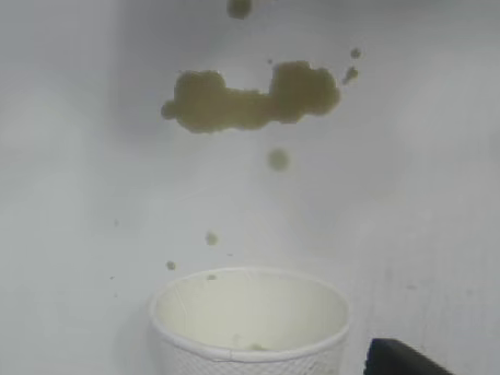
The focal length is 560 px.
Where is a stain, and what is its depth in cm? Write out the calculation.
Pixel: (252, 100)
Endpoints: (163, 105), (339, 89)
Size in pixels = sqrt((339 - 163)**2 + (105 - 89)**2) = 177 px
Actual size ~ 8.3 cm
Distance = focal length * actual size / size in pixels = 560 * 8.3 / 177 = 26.3 cm
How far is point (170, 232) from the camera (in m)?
0.29
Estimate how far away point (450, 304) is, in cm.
26.4
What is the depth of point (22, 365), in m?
0.34
